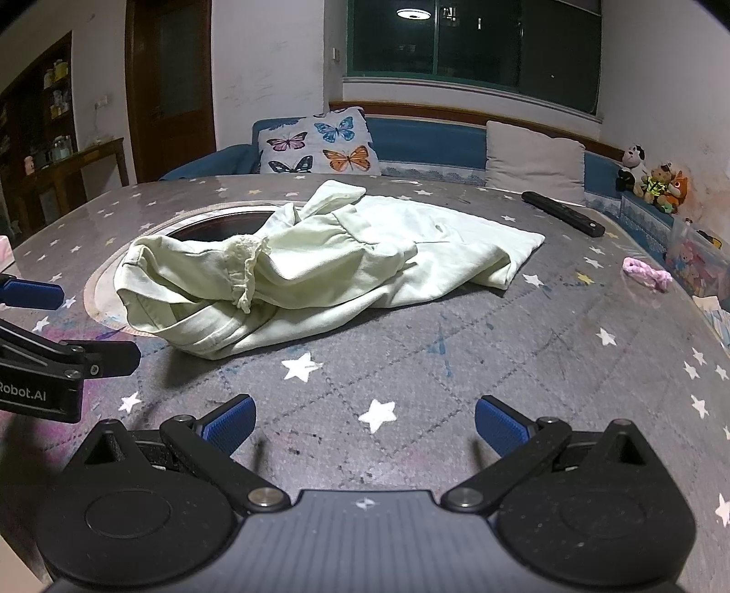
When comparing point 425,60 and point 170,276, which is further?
point 425,60

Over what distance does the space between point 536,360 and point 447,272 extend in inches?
3.97

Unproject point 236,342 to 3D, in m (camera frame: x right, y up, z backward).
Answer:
(-0.083, -0.018, -0.210)

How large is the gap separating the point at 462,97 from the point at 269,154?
1510 mm

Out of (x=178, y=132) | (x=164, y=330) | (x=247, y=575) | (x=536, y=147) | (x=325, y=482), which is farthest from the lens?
(x=178, y=132)

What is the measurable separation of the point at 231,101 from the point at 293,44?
0.569 meters

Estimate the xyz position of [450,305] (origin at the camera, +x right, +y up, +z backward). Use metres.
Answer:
(0.068, 0.008, -0.265)

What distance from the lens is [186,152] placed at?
2.082 m

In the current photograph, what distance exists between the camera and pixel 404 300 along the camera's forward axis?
0.846 feet

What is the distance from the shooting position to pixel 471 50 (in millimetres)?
1920

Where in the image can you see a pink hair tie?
(648, 273)

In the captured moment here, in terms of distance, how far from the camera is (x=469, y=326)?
244 millimetres

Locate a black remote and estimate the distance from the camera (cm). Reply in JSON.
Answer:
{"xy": [564, 213], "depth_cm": 46.6}

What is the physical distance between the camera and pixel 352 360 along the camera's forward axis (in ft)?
0.703

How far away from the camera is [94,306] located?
0.257m

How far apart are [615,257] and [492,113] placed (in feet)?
7.100

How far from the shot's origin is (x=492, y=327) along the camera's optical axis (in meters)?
0.243

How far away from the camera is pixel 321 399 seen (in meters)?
0.188

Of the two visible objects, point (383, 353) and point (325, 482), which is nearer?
point (325, 482)
